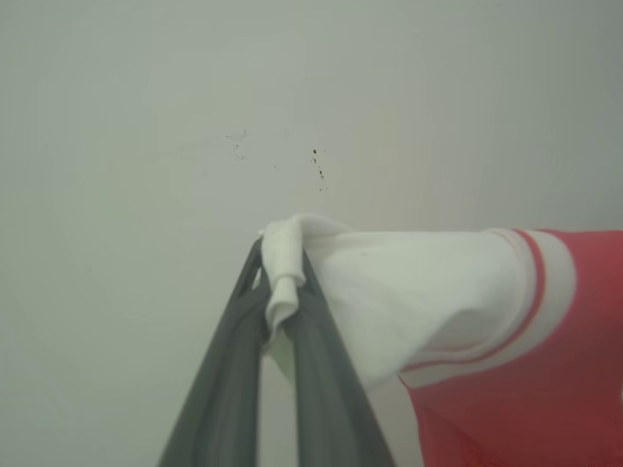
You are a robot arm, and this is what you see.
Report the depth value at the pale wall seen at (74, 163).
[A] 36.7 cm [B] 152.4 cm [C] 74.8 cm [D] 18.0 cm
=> A
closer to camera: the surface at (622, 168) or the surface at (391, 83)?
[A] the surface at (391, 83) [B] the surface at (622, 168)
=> A
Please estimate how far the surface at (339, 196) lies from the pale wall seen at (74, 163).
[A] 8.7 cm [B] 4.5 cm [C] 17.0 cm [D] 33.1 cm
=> D
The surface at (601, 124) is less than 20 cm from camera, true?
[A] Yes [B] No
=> B
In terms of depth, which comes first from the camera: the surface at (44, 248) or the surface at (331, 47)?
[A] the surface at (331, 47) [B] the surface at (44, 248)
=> B
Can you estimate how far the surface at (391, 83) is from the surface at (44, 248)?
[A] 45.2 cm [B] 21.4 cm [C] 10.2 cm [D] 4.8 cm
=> A
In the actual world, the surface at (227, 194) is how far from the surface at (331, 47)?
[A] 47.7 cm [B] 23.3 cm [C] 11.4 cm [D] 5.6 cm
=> B
